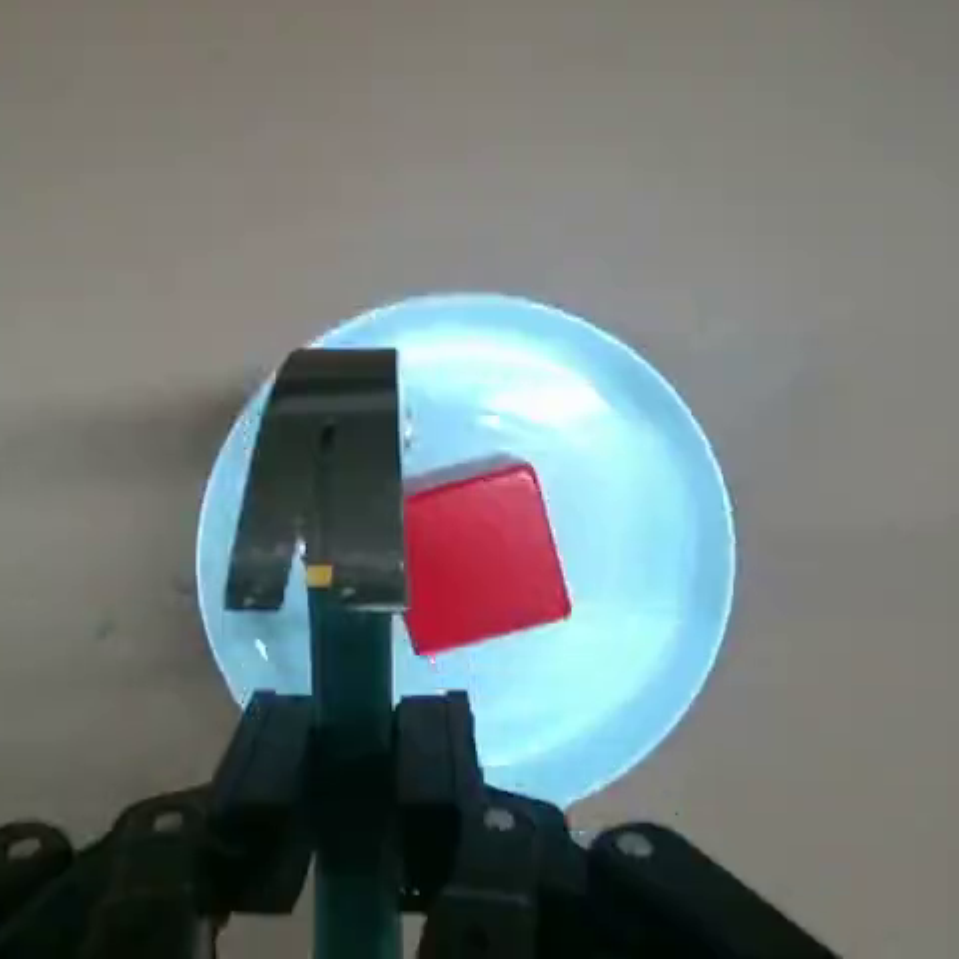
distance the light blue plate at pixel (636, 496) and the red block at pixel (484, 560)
7.8cm

